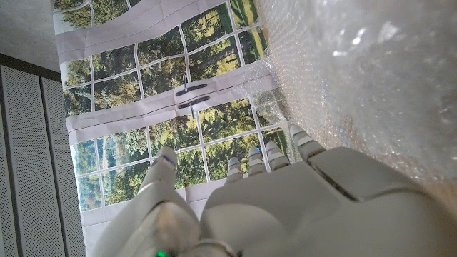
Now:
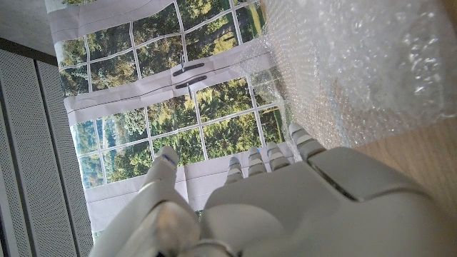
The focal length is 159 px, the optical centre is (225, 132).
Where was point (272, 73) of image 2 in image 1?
[275, 95]
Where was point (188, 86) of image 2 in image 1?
[191, 106]
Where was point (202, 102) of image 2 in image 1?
[205, 122]
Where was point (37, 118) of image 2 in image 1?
[38, 134]
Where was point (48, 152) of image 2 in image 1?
[46, 168]
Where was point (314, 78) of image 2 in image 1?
[322, 107]
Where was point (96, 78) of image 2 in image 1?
[98, 98]
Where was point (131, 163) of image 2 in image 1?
[131, 184]
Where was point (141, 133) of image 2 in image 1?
[142, 153]
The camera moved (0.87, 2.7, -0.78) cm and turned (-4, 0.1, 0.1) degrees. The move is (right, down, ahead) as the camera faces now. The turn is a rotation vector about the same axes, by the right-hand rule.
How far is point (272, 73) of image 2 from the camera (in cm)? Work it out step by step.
In image 1: (275, 95)
Lens distortion: small, but non-square pixels can throw off triangulation
Depth ≈ 50.2 cm
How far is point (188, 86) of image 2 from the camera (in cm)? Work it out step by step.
In image 1: (191, 106)
Lens distortion: small
Corrected for the turn = (191, 106) rotated by (4, -0.1, -0.1) degrees = (190, 95)
Shift in y = 95 - 86 = 9 px, too small to triangulate
Depth ≈ 57.4 cm
